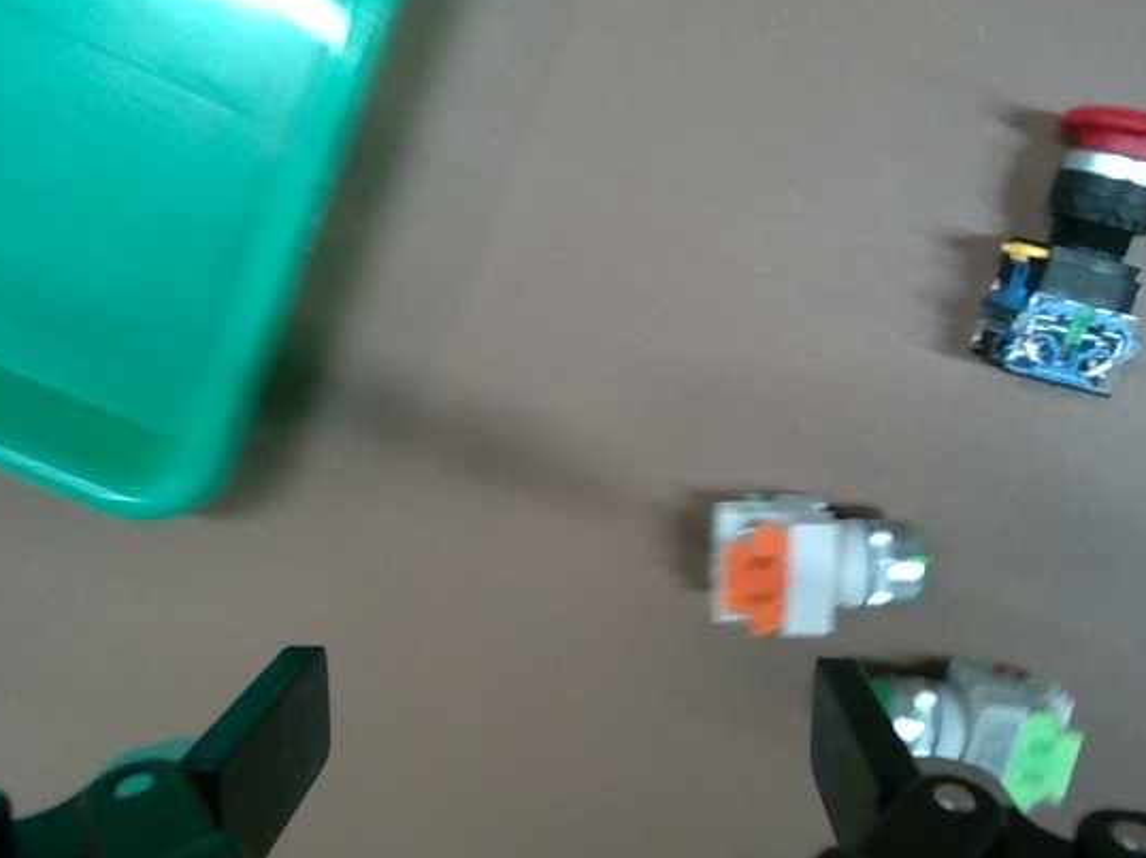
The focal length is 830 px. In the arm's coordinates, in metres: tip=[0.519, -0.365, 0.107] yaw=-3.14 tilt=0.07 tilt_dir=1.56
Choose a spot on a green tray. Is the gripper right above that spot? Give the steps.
Green tray: pixel (160, 41)
Going straight down, the gripper lands at: (594, 523)
Error right in the image: about -0.127 m
Error up in the image: about 0.156 m
Image right, in the arm's axes = (cos(yaw), sin(yaw)) = (cos(-3.14), sin(-3.14)) = (-1.000, -0.002)
Image up, in the arm's axes = (-sin(yaw), cos(yaw)) = (0.002, -1.000)
Move = error right * image right + error up * image up = -0.127 * (-1.000, -0.002) + 0.156 * (0.002, -1.000) = (0.127, -0.156) m
Target = tip + move = (0.519, -0.365) + (0.127, -0.156) = (0.646, -0.521) m
Length of the move = sqrt(0.127^2 + (-0.156)^2) = 0.201 m
Lined up (within 0.02 m)? 0.201 >= 0.02, so no
